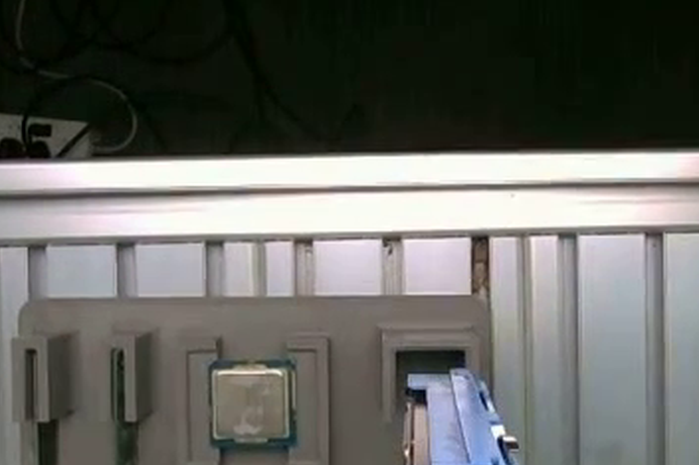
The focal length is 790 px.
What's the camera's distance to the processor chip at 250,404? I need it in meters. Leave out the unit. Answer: 0.33
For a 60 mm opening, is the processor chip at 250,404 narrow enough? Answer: Yes.
